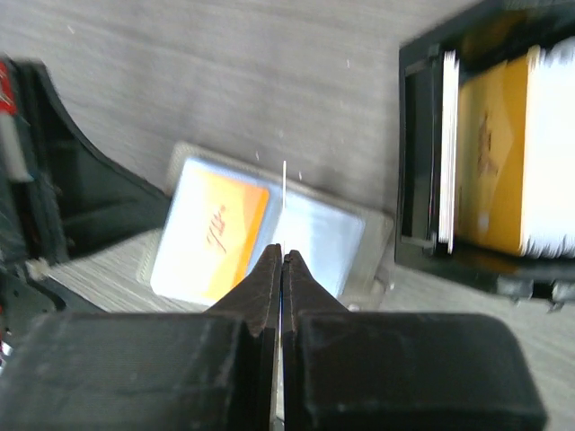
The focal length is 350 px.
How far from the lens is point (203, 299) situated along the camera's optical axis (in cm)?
24.4

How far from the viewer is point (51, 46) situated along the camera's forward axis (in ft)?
0.985

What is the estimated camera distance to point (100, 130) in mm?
291

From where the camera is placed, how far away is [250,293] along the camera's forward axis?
95 mm

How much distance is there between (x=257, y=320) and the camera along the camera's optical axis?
0.247 feet

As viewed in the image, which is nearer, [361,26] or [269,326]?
[269,326]

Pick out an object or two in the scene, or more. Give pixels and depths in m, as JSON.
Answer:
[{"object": "thin credit card", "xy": [284, 194], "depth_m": 0.231}, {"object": "card holder", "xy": [322, 235], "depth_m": 0.216}, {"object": "black tray", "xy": [418, 153], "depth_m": 0.178}]

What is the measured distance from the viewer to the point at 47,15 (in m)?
0.299

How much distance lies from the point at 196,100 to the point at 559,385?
29.5cm

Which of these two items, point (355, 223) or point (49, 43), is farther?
point (49, 43)

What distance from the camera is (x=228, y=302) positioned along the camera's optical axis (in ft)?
0.290

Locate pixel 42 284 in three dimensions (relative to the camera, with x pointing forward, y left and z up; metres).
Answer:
(0.326, 0.231, -0.065)

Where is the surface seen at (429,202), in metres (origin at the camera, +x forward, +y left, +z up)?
(0.170, -0.069, 0.006)

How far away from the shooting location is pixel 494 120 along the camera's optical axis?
0.172 metres

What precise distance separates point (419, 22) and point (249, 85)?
0.115m

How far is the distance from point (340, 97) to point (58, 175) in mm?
168

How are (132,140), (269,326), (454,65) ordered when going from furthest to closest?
(132,140) → (454,65) → (269,326)

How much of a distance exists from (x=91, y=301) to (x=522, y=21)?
35.4 cm
